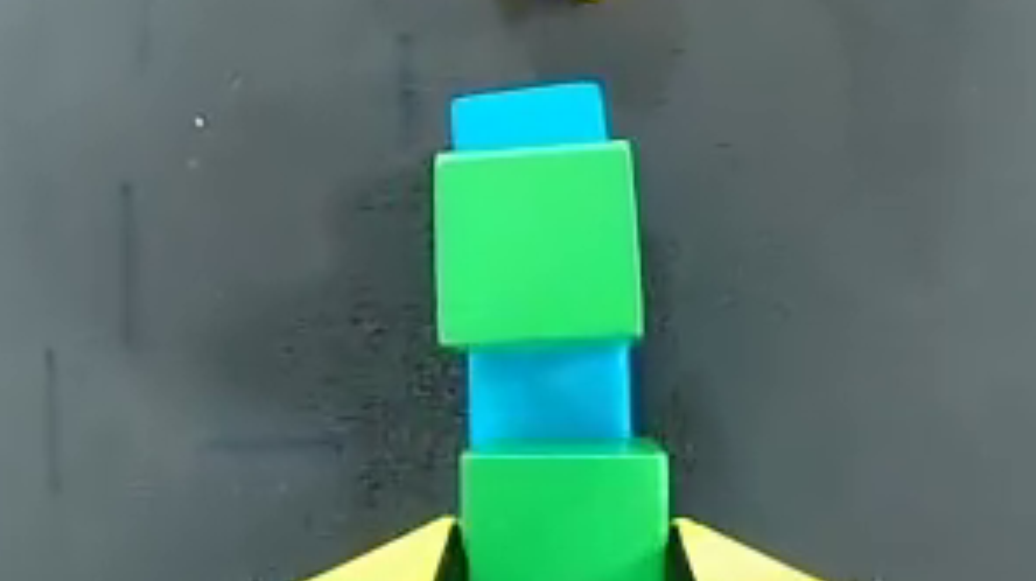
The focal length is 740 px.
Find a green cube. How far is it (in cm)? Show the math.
Location: (533, 218)
Edges: (437, 251), (636, 239)
Apparent size = √((636 - 437)² + (251 - 239)²) = 199 px
True size ≈ 3.0 cm
Depth = focal length · true size / apparent size = 740 · 3.0 / 199 = 11.2 cm
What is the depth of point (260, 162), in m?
0.178
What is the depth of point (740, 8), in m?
0.175
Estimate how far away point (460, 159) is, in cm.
11.3
